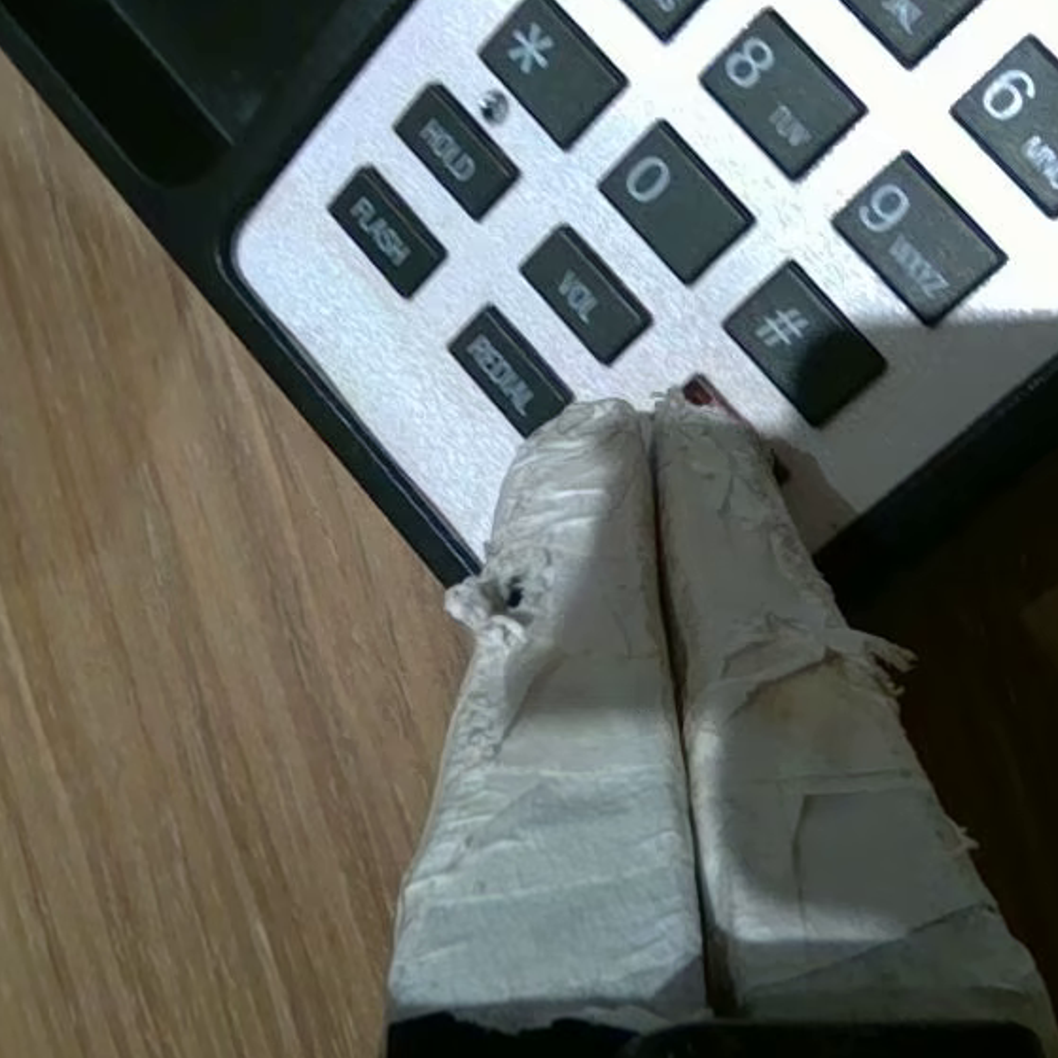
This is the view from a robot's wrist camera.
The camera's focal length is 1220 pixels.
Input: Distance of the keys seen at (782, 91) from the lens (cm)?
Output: around 12.2 centimeters
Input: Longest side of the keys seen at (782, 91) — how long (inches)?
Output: around 0.6 inches
